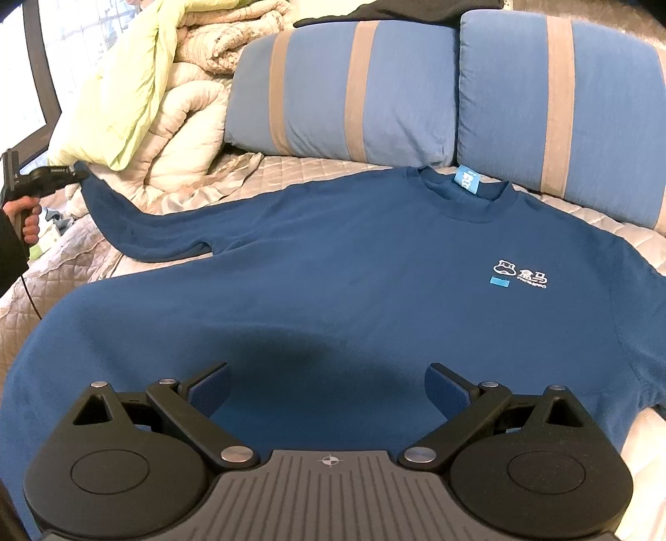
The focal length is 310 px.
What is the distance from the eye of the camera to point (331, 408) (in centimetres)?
21.0

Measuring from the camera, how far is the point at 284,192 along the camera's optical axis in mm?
499

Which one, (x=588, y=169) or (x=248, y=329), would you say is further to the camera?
(x=588, y=169)

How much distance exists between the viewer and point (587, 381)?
0.567 ft

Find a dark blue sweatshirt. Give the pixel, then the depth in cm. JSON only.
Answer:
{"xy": [354, 266], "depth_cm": 32.6}

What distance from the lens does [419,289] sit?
0.961 ft

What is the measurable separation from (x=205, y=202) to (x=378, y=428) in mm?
564

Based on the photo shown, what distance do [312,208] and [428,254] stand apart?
18.2 centimetres

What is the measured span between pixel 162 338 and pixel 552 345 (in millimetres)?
315

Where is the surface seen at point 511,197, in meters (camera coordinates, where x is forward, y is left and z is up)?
(0.379, -0.251, 0.133)

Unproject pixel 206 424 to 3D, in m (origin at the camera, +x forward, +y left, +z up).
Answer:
(0.068, 0.030, -0.032)

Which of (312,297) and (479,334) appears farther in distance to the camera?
(312,297)

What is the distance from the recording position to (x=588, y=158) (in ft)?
1.036

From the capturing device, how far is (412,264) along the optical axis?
322mm

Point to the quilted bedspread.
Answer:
[41, 283]

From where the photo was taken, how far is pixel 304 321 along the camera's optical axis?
27.2cm

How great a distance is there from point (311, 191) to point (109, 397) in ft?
1.511

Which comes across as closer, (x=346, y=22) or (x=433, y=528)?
(x=433, y=528)

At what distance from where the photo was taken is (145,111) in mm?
501
